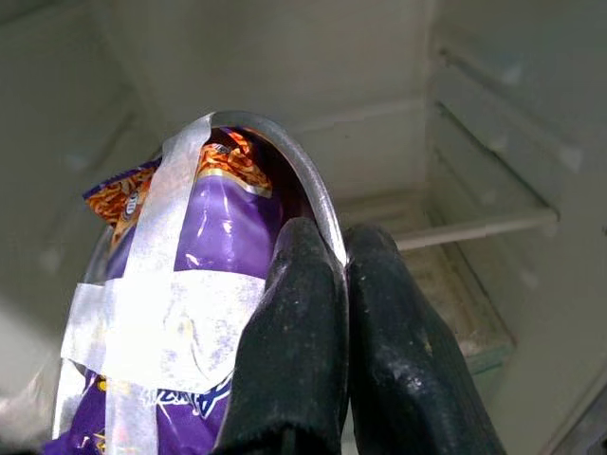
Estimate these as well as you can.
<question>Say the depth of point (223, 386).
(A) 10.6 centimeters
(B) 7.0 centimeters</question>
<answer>A</answer>
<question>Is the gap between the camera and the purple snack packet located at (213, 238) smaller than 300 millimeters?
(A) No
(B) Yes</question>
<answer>B</answer>
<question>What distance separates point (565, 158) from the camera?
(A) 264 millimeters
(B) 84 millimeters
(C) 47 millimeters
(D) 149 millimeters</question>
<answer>A</answer>
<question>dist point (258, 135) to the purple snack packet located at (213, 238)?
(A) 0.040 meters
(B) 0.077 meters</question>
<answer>A</answer>
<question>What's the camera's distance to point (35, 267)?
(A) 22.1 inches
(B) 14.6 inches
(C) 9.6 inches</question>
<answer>C</answer>
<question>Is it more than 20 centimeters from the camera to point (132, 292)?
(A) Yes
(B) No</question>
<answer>B</answer>
